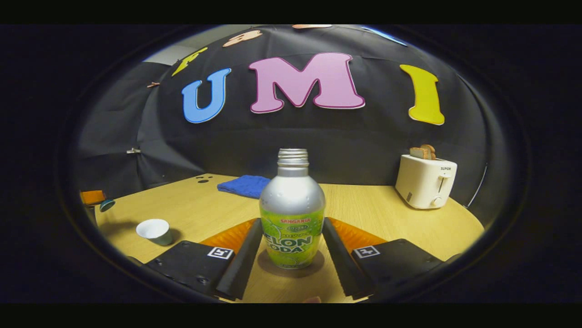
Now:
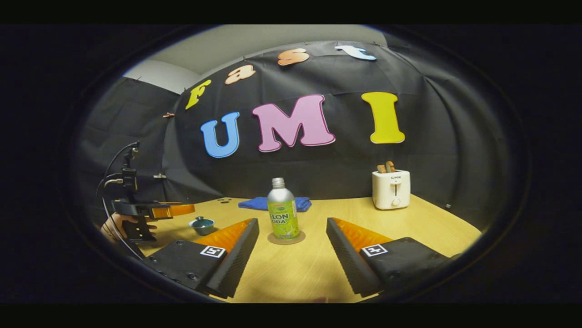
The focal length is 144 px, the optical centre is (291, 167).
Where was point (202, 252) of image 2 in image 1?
on the gripper
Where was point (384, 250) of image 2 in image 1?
on the gripper
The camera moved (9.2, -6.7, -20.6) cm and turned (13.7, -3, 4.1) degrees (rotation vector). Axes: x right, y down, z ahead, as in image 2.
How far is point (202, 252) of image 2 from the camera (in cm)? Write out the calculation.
In image 1: it moves with the camera, so can't triangulate
Depth by eye ≈ 5.9 cm
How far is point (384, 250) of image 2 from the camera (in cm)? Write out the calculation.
In image 1: it moves with the camera, so can't triangulate
Depth by eye ≈ 5.9 cm
